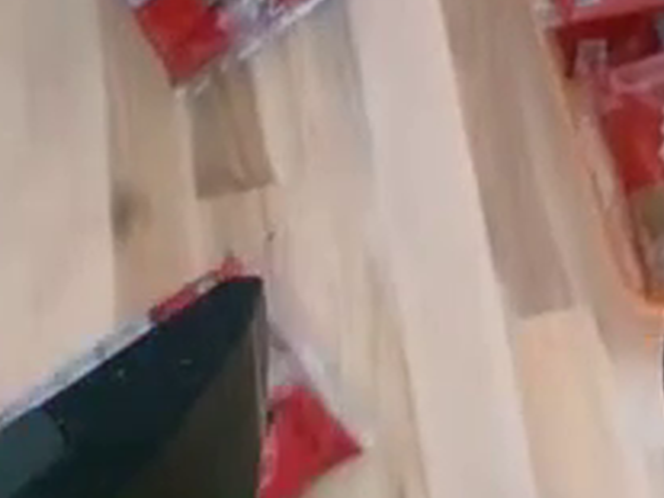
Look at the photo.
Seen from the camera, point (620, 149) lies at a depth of 43.3 centimeters.
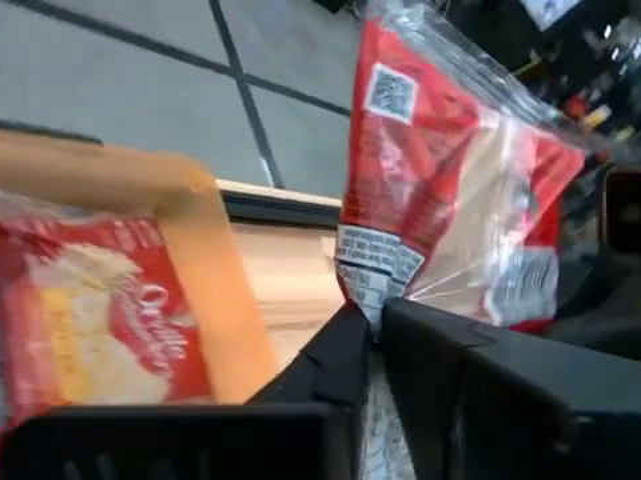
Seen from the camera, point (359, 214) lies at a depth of 10.7 centimeters.
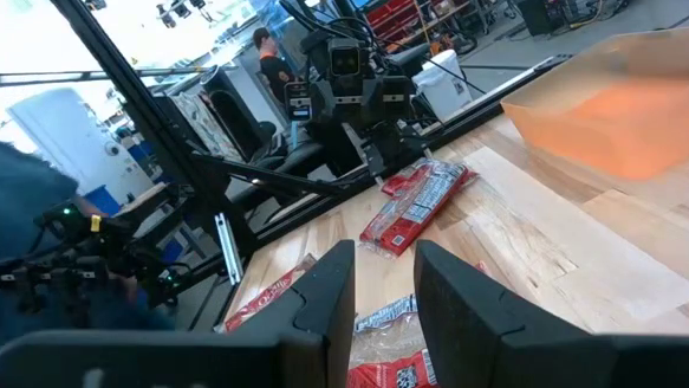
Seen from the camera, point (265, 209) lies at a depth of 85.1 centimeters.
